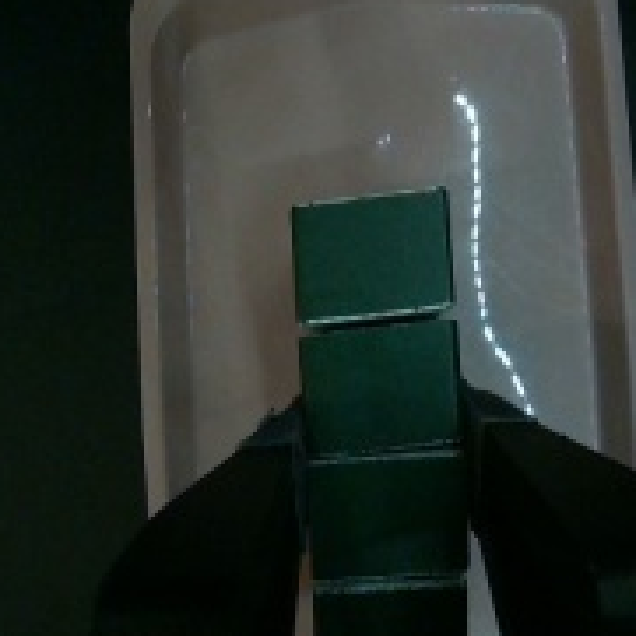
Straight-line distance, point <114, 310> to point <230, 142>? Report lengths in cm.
Roughly 5.7 centimetres in a straight line.
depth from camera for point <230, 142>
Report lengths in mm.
About 184 millimetres from the camera.
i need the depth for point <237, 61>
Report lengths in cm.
Maybe 18.6 centimetres.
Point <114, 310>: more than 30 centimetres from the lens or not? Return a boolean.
False
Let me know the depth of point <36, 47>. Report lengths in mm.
About 200 millimetres.
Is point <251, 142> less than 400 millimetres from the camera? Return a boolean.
True
